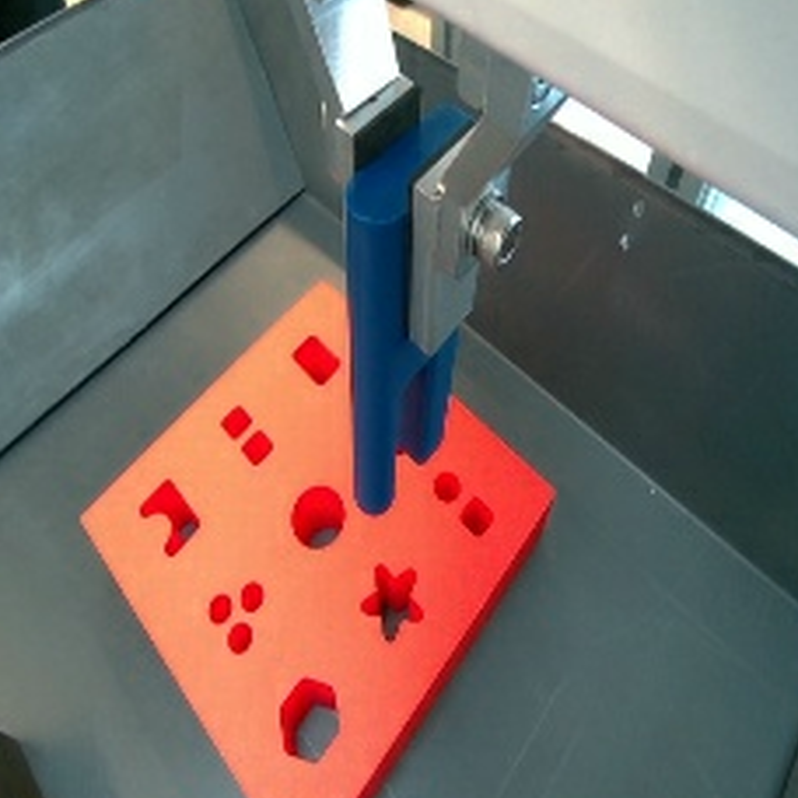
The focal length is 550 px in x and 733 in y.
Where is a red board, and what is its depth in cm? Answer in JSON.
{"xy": [239, 544], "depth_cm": 35.6}
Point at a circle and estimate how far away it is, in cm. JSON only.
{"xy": [320, 516], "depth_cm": 39.5}
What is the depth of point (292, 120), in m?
0.559
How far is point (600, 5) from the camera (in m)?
0.066
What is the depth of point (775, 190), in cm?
6.1
